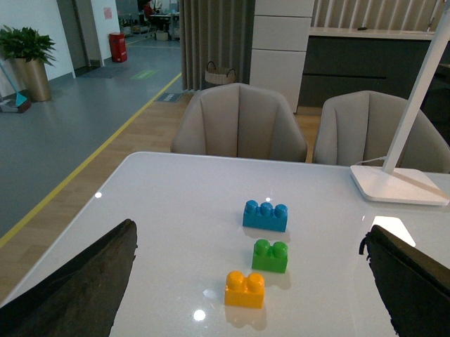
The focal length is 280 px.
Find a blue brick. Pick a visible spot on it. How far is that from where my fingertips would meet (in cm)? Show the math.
Where the fingertips would meet: at (248, 231), depth ≈ 10.2 cm
Blue brick: at (261, 217), depth ≈ 59.9 cm
Ahead = object depth − fingertip depth = 59.9 − 10.2 = 49.7 cm
Right of the fingertips ≈ 7.1 cm
Down from the fingertips ≈ 7.5 cm
Total distance = √(ahead² + right² + down²) = √(49.7² + 7.1² + 7.5²) = 50.8 cm
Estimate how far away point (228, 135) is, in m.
1.010
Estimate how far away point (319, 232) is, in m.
0.620
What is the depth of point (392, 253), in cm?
8.5
